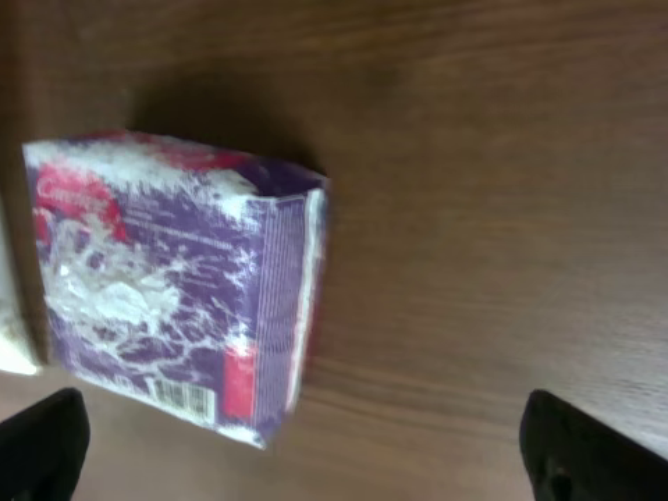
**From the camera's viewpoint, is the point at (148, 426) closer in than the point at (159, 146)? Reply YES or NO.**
NO

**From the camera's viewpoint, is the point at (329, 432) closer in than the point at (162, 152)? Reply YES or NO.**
NO

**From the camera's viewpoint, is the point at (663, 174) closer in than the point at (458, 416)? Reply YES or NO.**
YES

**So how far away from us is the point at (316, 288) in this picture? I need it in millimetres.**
221

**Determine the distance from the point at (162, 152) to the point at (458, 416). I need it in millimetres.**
182

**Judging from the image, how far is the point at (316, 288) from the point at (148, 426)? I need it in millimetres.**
172

